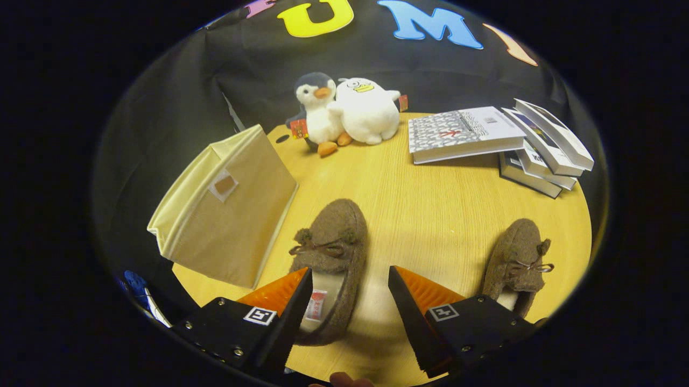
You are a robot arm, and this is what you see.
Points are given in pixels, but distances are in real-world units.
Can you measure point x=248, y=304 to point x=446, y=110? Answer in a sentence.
My estimate is 29.2 inches.
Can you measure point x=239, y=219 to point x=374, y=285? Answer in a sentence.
My estimate is 8.8 inches.
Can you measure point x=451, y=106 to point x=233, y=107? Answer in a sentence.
My estimate is 42.3 inches.
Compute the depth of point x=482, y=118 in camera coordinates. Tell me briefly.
10.6 inches, roughly.
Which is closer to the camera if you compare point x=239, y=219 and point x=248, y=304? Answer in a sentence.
The closer one is point x=248, y=304.
